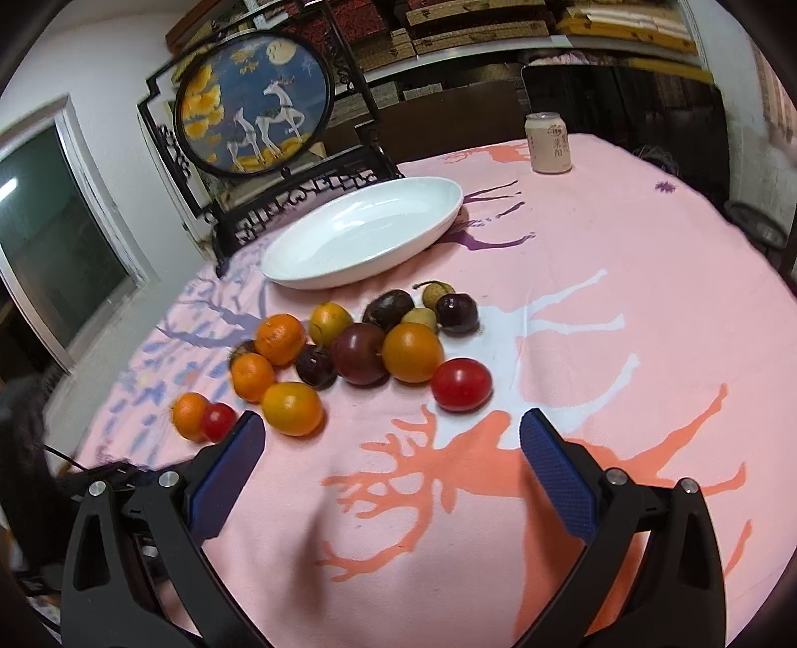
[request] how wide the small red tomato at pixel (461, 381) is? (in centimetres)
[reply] Best guess: 3.2cm.
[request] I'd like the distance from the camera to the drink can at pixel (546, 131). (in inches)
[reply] About 12.8in from the camera.
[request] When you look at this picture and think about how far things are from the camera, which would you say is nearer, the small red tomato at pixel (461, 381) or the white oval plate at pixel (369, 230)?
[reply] Looks like the small red tomato.
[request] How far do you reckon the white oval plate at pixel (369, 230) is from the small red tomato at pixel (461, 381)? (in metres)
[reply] It's about 0.286m.
